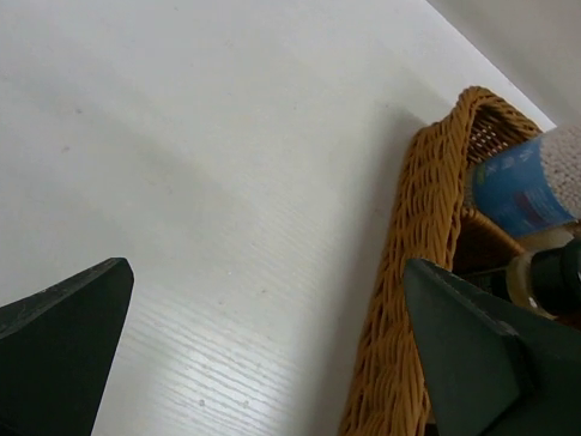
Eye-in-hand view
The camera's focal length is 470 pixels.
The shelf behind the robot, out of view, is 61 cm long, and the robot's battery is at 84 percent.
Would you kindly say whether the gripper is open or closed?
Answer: It is open.
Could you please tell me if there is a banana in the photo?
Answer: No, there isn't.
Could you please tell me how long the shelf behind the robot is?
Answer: The shelf behind the robot is 61 cm long.
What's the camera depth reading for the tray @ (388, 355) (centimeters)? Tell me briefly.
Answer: Estimated at 26.2cm.
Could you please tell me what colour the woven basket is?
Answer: The woven basket is brown.
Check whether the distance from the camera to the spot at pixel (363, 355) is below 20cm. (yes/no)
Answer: no
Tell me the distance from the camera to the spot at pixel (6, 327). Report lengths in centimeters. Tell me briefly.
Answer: 8.8cm.
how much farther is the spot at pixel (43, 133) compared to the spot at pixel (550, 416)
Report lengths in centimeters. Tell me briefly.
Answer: The spot at pixel (43, 133) is farther by 16.2cm.
